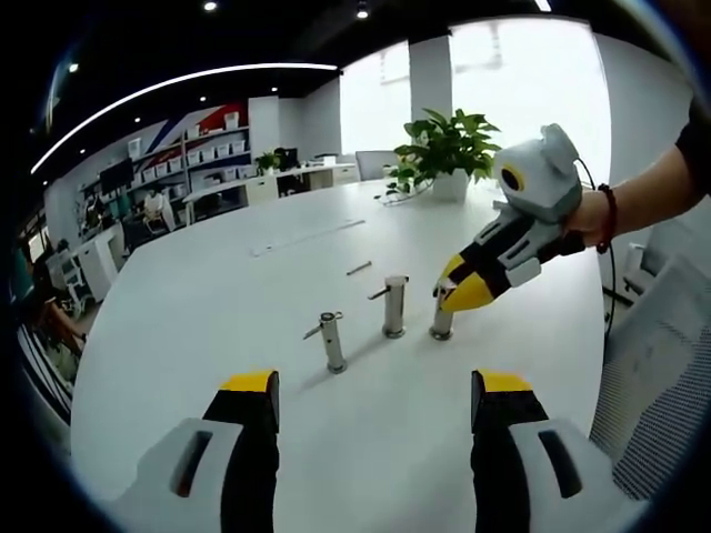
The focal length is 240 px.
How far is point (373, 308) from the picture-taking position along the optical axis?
11.32 inches

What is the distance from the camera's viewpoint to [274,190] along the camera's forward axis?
8.701 ft

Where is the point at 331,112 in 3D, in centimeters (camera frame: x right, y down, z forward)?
(-80.6, -321.7, 396.5)

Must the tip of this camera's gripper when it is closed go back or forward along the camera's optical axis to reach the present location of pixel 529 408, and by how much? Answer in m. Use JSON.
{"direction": "back", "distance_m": 0.052}

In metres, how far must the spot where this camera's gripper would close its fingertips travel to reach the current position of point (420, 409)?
0.08

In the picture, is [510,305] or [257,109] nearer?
[510,305]

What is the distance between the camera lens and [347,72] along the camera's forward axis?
130.09 inches

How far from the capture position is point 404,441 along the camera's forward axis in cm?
14.0

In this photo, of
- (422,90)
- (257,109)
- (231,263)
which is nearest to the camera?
(231,263)

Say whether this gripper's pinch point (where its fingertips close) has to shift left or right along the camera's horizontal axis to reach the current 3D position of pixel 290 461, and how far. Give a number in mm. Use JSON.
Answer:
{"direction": "left", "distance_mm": 63}

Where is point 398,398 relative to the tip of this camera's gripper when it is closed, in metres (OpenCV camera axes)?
(0.019, 0.048, 0.061)

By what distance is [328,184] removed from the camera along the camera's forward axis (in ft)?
10.88

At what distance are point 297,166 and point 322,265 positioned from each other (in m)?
3.74

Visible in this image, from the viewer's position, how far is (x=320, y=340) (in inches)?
9.46

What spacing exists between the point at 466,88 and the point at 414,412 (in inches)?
118.51

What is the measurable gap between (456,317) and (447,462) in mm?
174

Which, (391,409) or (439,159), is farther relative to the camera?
(439,159)

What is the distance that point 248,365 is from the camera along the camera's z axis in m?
0.20

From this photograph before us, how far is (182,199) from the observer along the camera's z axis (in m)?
3.55

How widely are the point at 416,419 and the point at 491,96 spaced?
2854 mm

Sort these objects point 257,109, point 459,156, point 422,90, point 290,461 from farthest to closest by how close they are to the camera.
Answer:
point 257,109, point 422,90, point 459,156, point 290,461

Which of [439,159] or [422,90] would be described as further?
[422,90]

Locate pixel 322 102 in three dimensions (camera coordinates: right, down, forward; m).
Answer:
(-1.048, -3.633, 4.068)

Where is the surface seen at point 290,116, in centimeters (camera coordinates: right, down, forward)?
(-194.7, -373.3, 454.5)

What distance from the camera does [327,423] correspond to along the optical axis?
0.15m

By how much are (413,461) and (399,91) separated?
3.83m

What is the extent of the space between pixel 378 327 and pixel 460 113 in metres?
0.84
